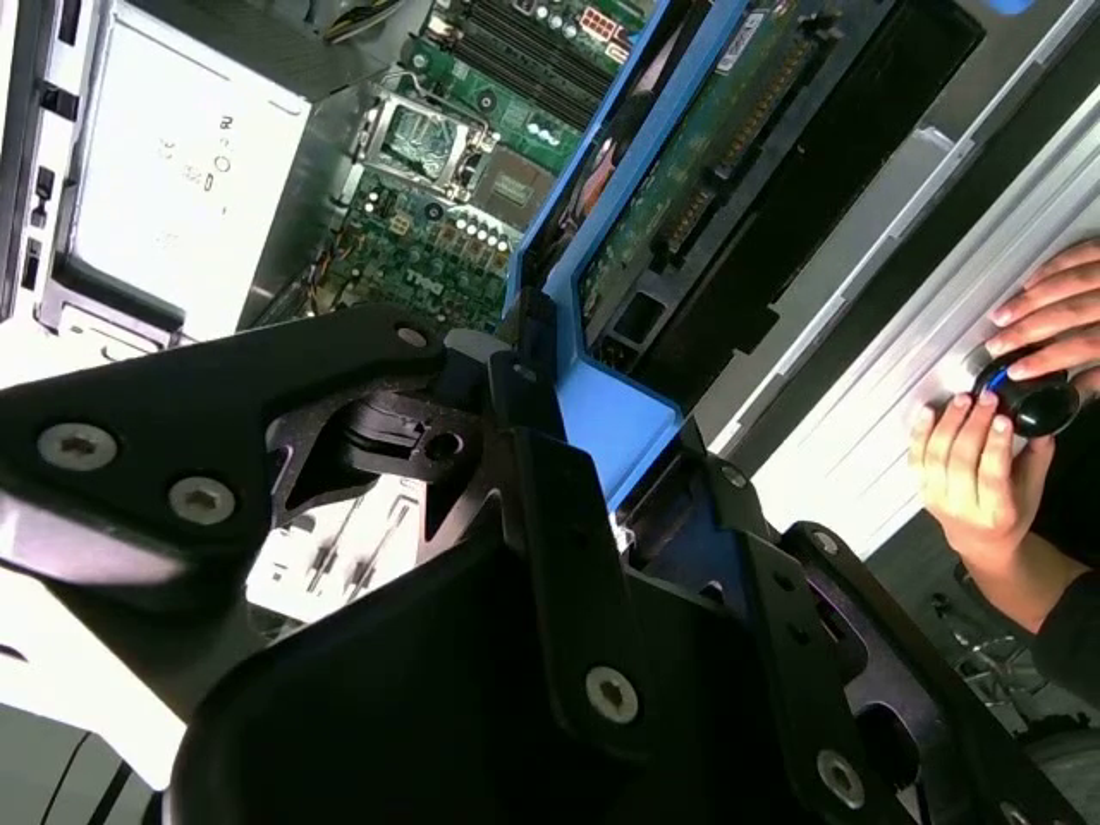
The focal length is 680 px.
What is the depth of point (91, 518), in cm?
6.1
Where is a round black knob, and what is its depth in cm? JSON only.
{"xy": [1040, 404], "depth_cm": 46.9}
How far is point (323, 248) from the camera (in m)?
0.44
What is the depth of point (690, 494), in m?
0.13
